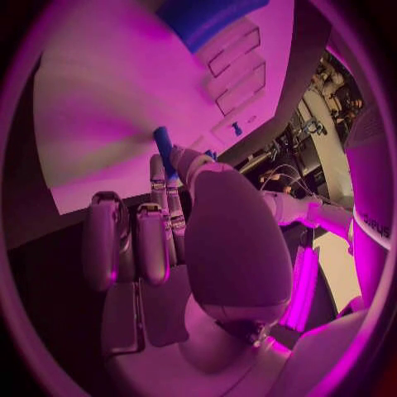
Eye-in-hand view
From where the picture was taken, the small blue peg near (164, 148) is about 11.6 cm away.
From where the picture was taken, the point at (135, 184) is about 21.4 cm away.
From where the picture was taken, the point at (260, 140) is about 41.6 cm away.
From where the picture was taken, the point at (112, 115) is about 7.3 cm away.
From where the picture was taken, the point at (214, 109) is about 14.2 cm away.
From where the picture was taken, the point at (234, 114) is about 16.2 cm away.
